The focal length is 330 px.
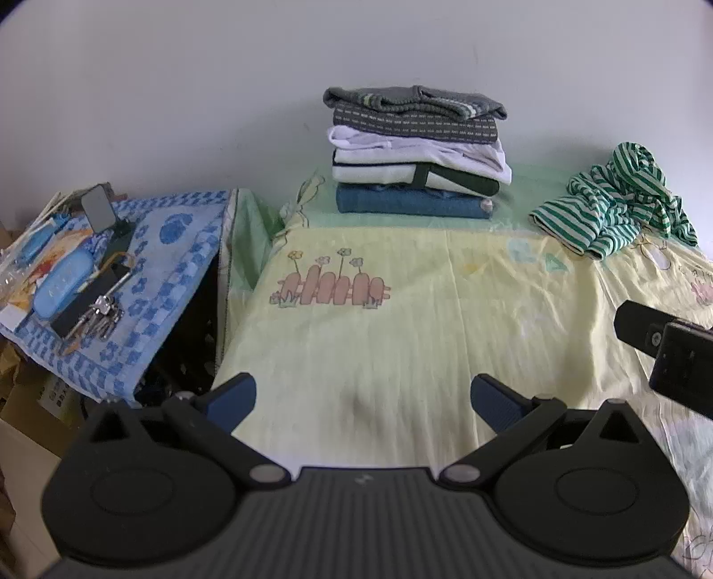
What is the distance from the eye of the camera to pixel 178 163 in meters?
0.620

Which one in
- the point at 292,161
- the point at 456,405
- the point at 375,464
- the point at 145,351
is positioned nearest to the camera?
the point at 375,464

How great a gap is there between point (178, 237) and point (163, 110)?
12.46 inches

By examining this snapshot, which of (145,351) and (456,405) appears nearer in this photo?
(456,405)

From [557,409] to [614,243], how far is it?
44.6 centimetres

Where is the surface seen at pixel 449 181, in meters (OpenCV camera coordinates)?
(0.110, -0.154, 0.418)

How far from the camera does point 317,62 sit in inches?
18.37

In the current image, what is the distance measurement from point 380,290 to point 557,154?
0.482 meters

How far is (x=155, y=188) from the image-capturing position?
66.7 centimetres

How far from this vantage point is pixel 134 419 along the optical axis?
6.9 cm

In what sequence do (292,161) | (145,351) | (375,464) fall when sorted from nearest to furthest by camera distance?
(375,464)
(145,351)
(292,161)

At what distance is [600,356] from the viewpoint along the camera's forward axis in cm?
28.8

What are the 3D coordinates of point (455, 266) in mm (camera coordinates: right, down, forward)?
(106, -37, 392)

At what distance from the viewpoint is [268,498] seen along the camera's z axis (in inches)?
2.02

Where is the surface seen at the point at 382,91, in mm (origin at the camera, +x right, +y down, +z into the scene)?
(22, -305, 428)

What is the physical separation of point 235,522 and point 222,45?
67.7cm

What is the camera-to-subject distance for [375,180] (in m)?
0.426

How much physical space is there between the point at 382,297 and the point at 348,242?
0.105 metres

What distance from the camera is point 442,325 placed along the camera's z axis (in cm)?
33.1

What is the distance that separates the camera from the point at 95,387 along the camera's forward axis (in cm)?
30.4

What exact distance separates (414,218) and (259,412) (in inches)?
12.90

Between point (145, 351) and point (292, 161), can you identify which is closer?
point (145, 351)

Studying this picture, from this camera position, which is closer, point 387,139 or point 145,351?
point 145,351
